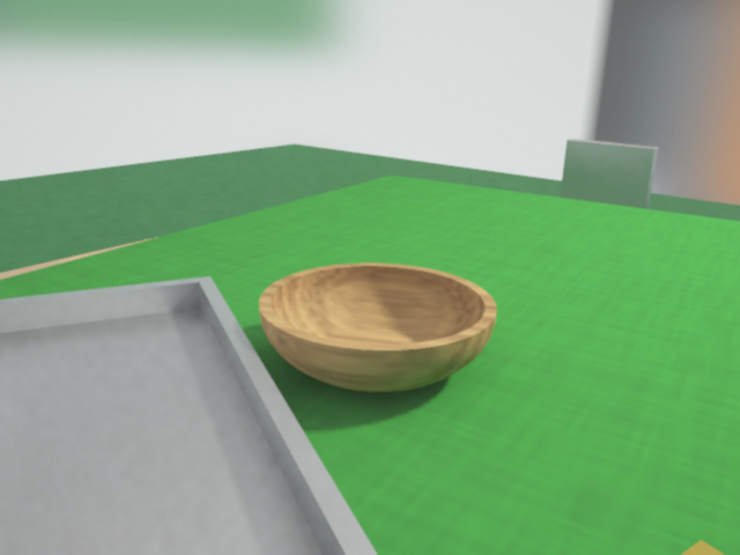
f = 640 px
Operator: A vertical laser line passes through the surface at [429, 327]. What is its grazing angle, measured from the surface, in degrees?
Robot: roughly 52°
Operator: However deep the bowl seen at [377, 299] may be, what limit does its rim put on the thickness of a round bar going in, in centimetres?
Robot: roughly 9 cm
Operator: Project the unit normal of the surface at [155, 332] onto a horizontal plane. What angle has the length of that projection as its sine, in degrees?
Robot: roughly 0°
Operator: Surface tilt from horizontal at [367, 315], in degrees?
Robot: roughly 39°
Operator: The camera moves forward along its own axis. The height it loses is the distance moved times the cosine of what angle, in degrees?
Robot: roughly 71°
